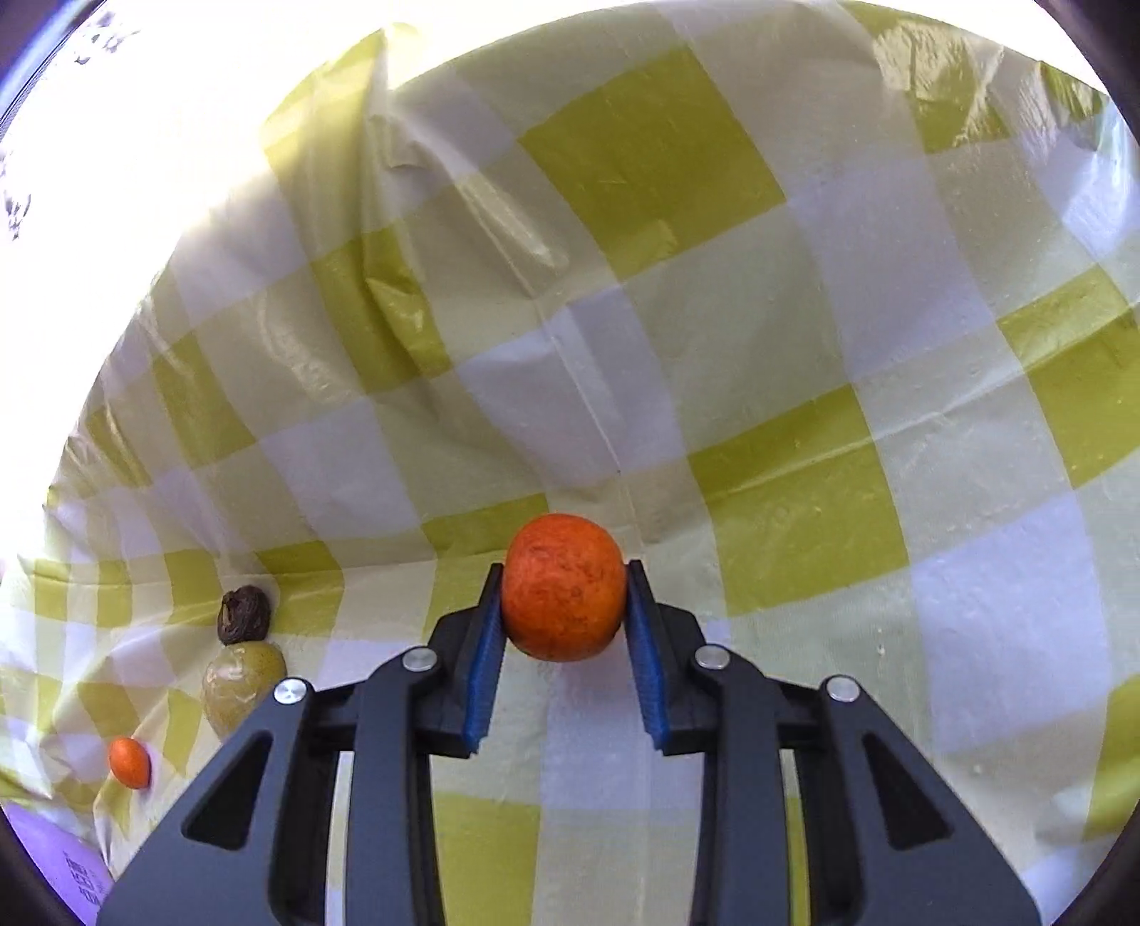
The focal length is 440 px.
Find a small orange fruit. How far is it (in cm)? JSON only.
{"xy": [563, 573], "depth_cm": 9.8}
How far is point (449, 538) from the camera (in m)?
0.17
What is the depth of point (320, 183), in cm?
9.5
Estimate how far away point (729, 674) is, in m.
0.07
